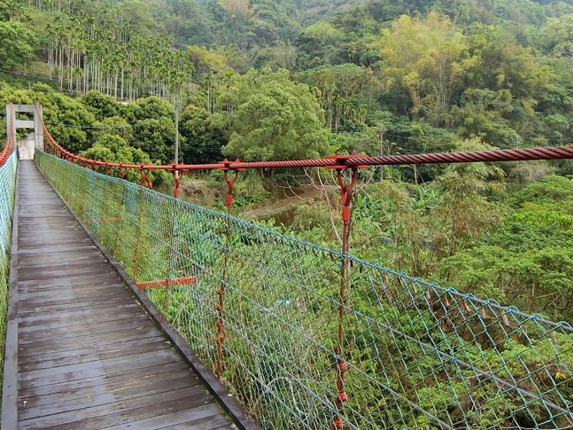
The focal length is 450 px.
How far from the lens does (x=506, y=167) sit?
552 inches

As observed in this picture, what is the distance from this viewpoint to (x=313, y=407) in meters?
1.67

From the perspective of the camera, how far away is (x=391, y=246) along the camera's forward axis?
6600 millimetres

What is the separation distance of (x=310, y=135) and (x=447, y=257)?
41.6 ft

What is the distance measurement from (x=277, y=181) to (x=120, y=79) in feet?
58.3

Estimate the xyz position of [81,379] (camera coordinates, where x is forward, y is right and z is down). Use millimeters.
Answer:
(2226, -923, 737)

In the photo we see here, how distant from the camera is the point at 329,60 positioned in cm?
3204

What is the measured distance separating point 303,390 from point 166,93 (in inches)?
1220

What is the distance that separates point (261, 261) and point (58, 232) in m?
3.88

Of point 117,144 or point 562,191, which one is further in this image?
point 117,144

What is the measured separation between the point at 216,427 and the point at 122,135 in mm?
20343

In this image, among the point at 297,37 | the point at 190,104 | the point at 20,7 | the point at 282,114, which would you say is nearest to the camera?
the point at 282,114

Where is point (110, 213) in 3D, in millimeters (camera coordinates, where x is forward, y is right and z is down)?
(4170, -1554, -36)

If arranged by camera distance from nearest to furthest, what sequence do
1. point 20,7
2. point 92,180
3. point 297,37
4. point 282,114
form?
point 92,180
point 282,114
point 20,7
point 297,37

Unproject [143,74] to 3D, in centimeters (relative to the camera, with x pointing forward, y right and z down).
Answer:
(3062, -960, -965)

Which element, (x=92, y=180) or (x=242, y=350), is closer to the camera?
(x=242, y=350)

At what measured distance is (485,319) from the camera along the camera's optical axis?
495cm

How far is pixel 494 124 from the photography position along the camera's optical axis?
20.4 m

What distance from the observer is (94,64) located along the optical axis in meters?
30.5

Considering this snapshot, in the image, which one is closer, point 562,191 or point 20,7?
point 562,191

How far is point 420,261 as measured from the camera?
6355mm

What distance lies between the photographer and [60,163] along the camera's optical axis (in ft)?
27.1

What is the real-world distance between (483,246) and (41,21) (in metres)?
35.4
